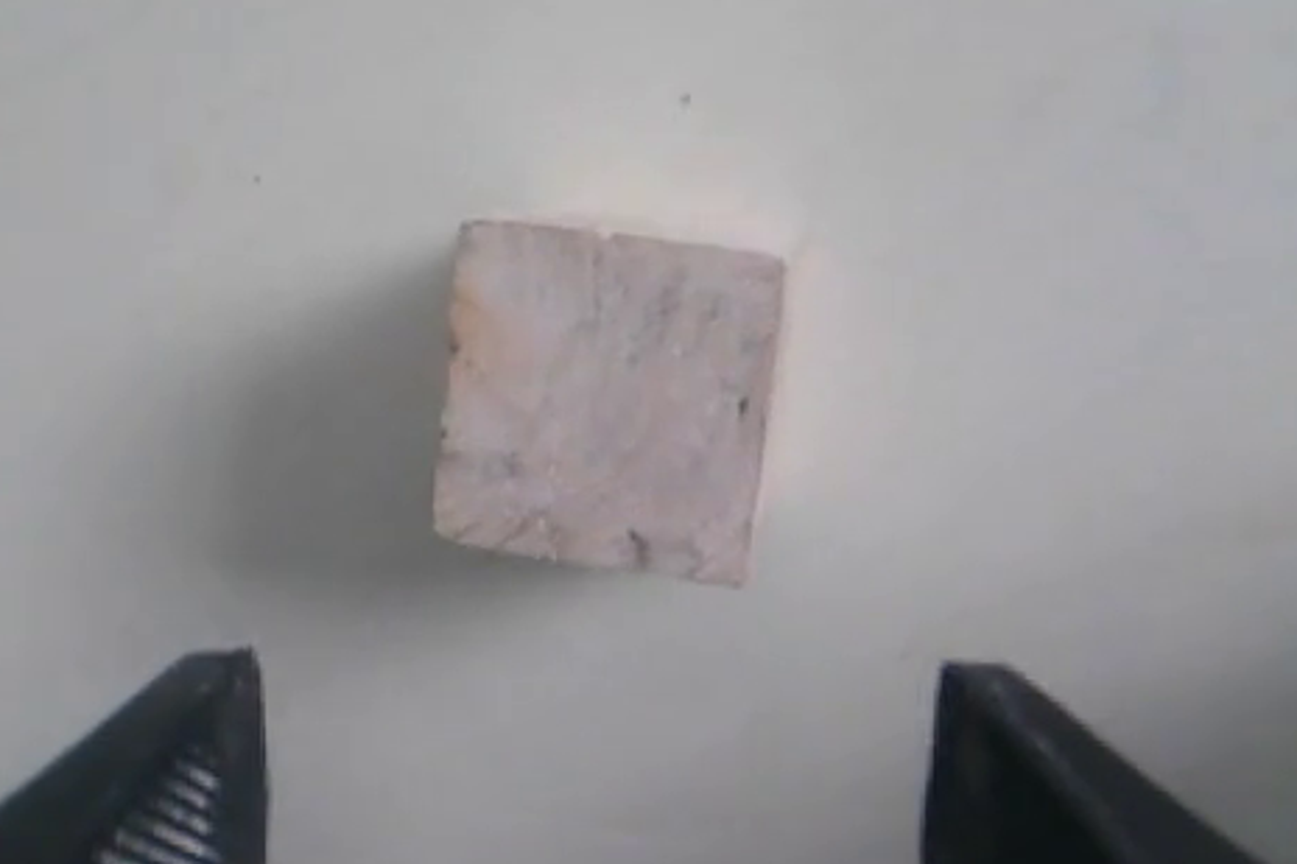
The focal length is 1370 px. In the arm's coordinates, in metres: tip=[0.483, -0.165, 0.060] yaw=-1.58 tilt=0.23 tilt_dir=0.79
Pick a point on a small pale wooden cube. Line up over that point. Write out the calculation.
Small pale wooden cube: pixel (610, 387)
Where the gripper would land: (667, 605)
Offset right in the image ~ -0.007 m
Offset up in the image ~ 0.025 m
Image right, in the arm's axes = (cos(yaw), sin(yaw)) = (cos(-1.58), sin(-1.58)) = (-0.009, -1.000)
Image up, in the arm's axes = (-sin(yaw), cos(yaw)) = (1.000, -0.009)
Move = offset right * image right + offset up * image up = -0.007 * (-0.009, -1.000) + 0.025 * (1.000, -0.009) = (0.025, 0.007) m
Goal = tip + move = (0.483, -0.165) + (0.025, 0.007) = (0.508, -0.158) m
Distance to move = sqrt(0.025**2 + 0.007**2) = 0.026 m
Lined up before the move (within 0.02 m)? 0.026 >= 0.02, so no
